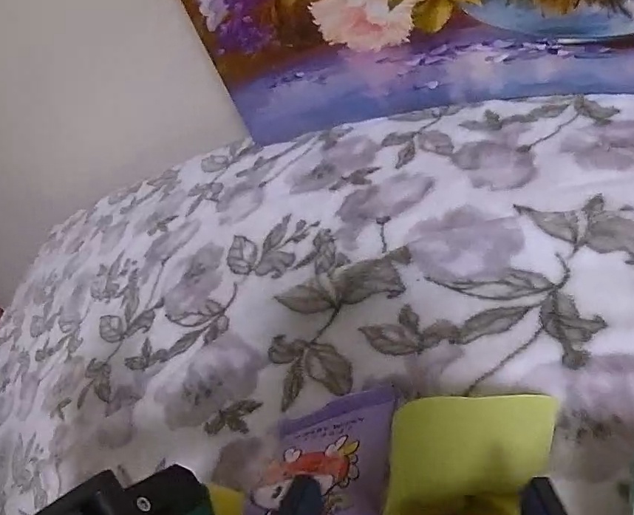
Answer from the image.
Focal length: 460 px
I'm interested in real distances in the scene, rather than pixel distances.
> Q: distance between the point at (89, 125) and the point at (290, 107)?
Around 34.4 cm
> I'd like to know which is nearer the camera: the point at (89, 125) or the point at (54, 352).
The point at (54, 352)
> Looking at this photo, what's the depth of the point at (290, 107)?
Around 41.2 cm
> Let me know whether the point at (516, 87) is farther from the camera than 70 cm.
No
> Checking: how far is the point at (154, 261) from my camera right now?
Around 41.1 cm
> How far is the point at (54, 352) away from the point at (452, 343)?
Around 41.3 cm
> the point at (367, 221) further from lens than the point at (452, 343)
Yes
